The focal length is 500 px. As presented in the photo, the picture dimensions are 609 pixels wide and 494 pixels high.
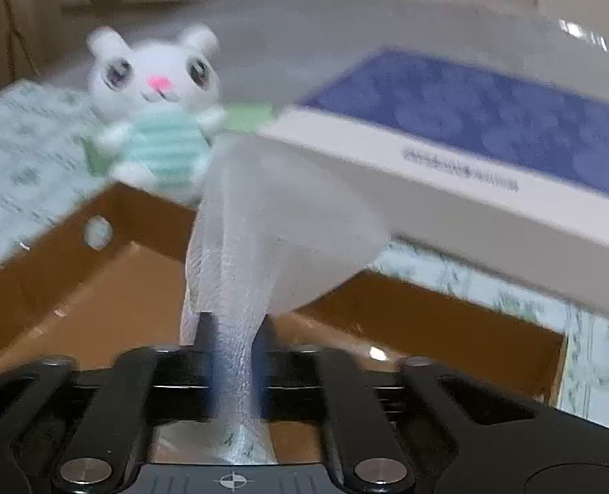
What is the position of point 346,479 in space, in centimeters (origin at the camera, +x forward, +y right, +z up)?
(6.5, 0.7, -3.2)

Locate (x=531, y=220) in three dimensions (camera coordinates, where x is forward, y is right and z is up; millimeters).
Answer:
(326, 159, 15)

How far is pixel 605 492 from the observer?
0.056m

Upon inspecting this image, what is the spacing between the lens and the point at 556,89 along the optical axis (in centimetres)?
49.4

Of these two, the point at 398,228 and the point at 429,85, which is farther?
the point at 429,85

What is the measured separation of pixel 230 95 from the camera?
618 mm

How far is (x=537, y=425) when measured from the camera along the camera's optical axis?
0.074 metres

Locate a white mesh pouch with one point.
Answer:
(268,238)

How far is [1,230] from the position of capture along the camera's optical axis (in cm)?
42.3

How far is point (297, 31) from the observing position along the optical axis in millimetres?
814

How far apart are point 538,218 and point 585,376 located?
112 mm

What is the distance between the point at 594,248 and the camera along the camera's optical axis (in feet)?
0.999

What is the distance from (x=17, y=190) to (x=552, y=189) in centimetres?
51.2

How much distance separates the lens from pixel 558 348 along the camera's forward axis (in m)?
0.239

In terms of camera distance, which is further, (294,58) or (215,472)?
(294,58)

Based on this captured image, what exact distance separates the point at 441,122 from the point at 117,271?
306 millimetres

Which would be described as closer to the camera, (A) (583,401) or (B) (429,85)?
(A) (583,401)

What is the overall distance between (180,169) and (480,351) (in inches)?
11.12
